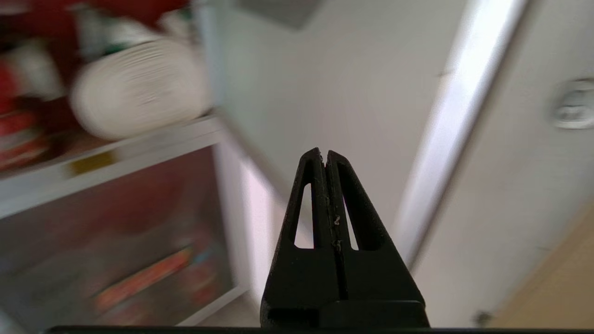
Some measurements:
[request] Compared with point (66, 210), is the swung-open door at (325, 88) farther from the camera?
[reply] No
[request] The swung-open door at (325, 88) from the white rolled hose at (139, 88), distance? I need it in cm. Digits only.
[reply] 46.5
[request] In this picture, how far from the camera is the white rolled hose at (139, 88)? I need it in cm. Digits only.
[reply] 65.1
